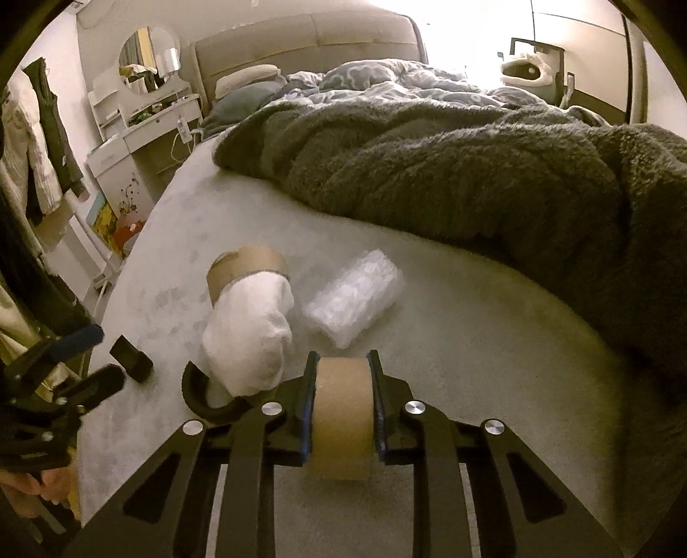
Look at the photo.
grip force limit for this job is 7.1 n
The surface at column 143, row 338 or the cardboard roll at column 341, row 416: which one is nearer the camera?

Out of the surface at column 143, row 338 and the cardboard roll at column 341, row 416, closest to the camera is the cardboard roll at column 341, row 416.

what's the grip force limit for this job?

the grip force limit is 7.1 n.

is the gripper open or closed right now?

it's closed around a tan roll held between its jaws.

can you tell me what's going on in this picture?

a black gripper is holding a tan roll above a light grey sheet, with a bubble-wrapped item, a white cloth bundle and a fluffy dark grey blanket nearby.

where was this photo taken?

it's in a bedroom, looking across a bed.

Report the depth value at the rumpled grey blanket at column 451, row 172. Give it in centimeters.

From where the picture was taken, the rumpled grey blanket at column 451, row 172 is about 15.5 cm away.

